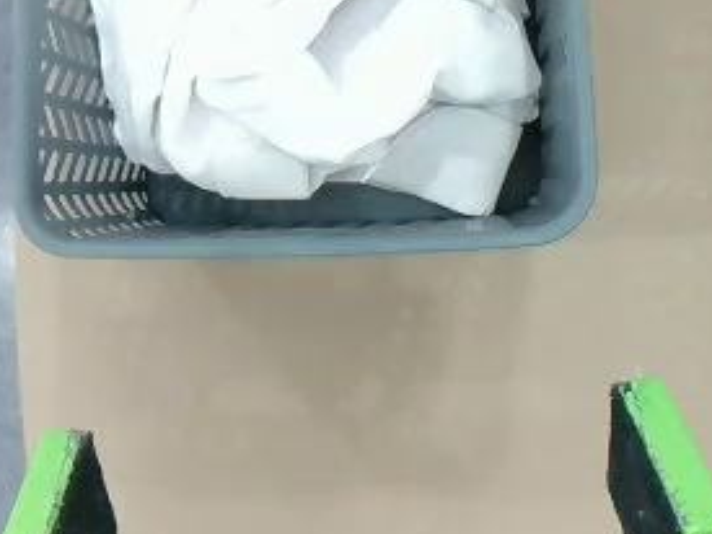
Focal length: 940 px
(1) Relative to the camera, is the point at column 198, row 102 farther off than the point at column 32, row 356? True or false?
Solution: false
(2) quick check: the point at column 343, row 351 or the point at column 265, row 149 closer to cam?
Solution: the point at column 265, row 149
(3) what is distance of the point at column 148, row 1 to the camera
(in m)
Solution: about 0.365 m
